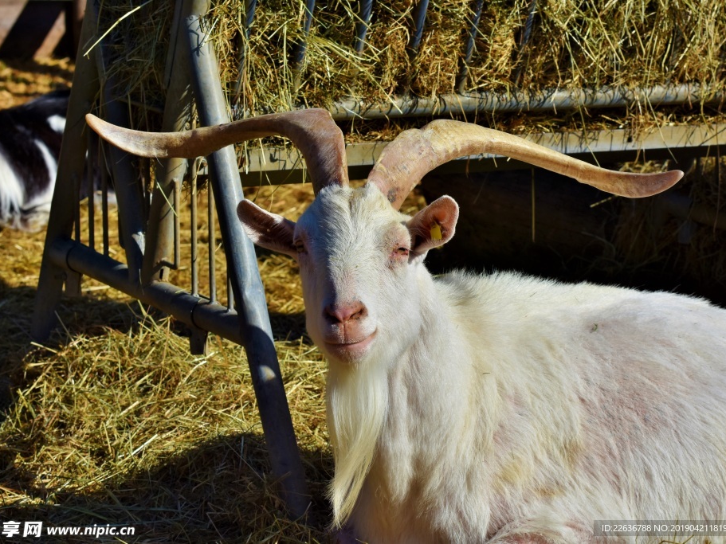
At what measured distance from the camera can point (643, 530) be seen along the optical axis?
3308mm

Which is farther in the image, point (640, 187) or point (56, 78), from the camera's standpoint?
point (56, 78)

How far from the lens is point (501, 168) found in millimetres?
4728

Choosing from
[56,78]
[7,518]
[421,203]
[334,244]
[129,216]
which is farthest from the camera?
[56,78]

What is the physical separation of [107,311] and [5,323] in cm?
70

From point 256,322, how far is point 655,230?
3.38 m

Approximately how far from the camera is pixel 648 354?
140 inches

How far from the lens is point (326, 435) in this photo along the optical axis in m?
4.31

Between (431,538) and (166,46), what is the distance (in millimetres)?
2559

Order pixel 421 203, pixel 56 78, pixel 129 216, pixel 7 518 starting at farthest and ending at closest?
1. pixel 56 78
2. pixel 421 203
3. pixel 129 216
4. pixel 7 518

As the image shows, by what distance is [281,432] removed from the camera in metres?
3.64

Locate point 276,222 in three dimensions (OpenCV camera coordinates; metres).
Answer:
(-0.31, -0.18, 3.14)

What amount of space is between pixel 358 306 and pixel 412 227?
15.8 inches

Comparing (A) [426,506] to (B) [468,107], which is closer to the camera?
(A) [426,506]

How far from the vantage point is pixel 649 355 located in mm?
3557

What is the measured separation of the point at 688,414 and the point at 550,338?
24.2 inches

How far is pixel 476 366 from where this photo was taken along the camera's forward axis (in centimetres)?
332

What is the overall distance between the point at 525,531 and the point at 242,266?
5.32ft

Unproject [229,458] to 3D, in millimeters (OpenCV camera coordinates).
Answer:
(-631, 884, 4091)

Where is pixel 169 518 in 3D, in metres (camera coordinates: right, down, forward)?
(-0.84, 1.08, 3.76)

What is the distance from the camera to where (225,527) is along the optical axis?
3682mm

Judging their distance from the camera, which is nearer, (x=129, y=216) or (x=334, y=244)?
(x=334, y=244)

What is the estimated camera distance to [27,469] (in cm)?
415
